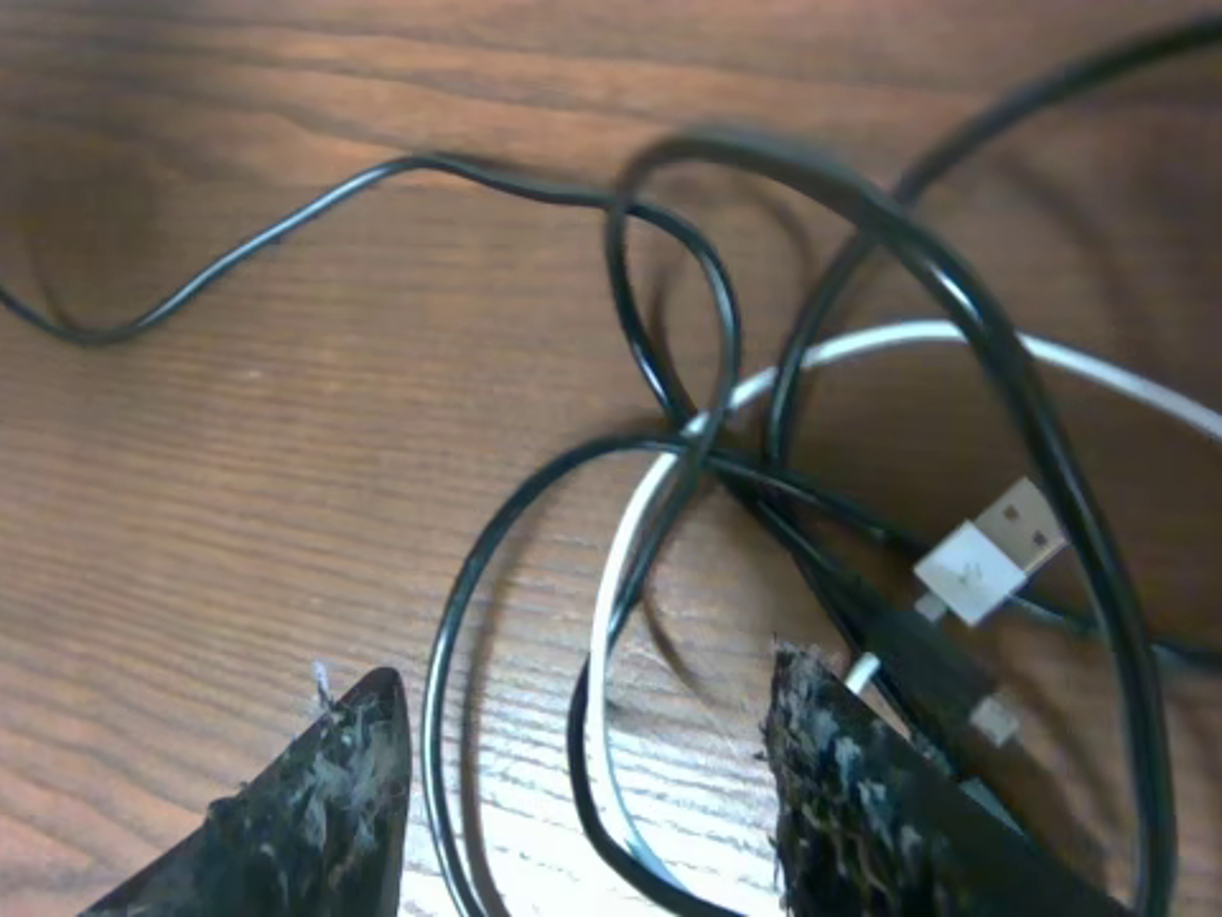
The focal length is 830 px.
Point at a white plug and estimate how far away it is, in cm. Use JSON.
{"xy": [991, 566], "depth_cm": 14.9}
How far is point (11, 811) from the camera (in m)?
0.21
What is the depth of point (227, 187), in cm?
22.4
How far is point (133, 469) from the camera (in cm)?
21.8
